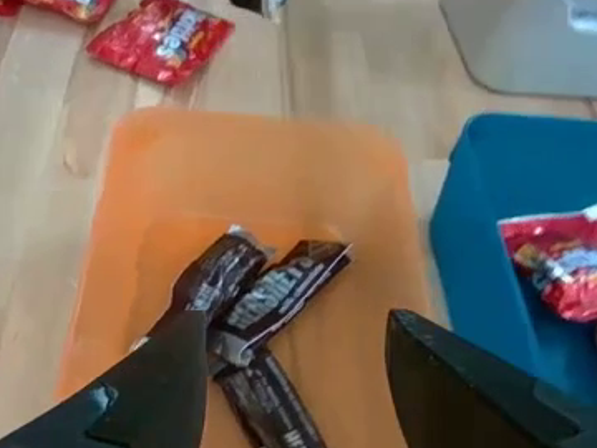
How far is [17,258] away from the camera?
254 millimetres

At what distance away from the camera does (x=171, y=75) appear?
34.0cm

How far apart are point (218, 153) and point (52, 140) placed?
0.111 meters

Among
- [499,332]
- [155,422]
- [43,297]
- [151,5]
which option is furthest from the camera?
[151,5]

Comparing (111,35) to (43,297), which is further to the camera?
(111,35)

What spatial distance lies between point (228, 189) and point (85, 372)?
0.118 metres

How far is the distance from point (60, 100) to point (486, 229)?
251 millimetres

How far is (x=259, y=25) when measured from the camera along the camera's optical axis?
39.3 cm

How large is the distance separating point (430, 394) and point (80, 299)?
133mm

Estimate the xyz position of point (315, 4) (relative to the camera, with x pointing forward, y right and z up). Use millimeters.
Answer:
(419, 12, 167)

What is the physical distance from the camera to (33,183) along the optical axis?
28.1cm

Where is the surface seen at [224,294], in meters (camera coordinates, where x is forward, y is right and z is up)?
(0.240, -0.033, -0.032)

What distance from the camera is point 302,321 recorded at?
0.260 m

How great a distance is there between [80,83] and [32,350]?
0.579 feet

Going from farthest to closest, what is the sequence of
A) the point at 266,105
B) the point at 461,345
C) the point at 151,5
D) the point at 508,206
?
1. the point at 151,5
2. the point at 266,105
3. the point at 508,206
4. the point at 461,345

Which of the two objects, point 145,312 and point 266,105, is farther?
point 266,105

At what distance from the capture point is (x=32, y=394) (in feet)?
0.717

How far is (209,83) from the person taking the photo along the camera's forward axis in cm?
34.9

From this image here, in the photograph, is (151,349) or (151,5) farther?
(151,5)

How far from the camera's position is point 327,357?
251mm

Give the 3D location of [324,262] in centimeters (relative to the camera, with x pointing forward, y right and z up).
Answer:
(26.1, 1.2, -1.9)

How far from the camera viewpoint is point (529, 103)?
0.387 metres

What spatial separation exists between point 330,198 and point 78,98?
16.8 cm
